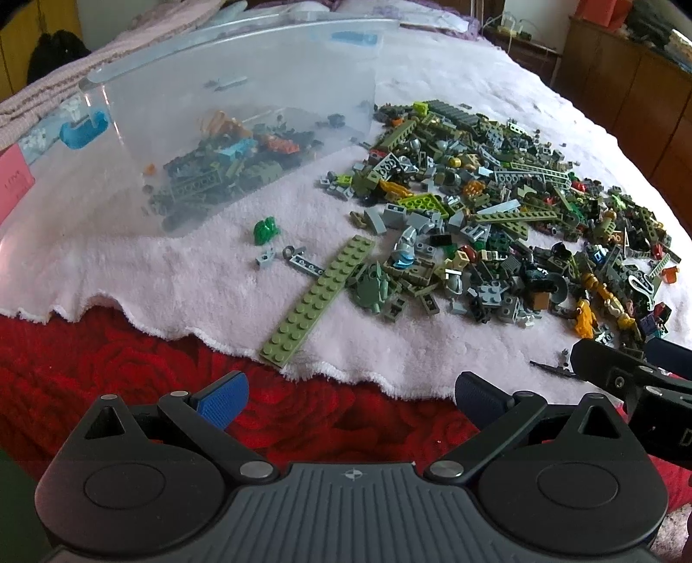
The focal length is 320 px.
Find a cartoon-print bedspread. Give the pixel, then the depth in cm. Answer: not in the image
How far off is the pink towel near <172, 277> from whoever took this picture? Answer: 20.7 cm
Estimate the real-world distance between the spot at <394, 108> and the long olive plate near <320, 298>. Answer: 29.9 cm
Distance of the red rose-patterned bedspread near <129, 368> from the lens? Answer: 16.6 cm
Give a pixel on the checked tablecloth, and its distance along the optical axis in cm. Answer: not in frame
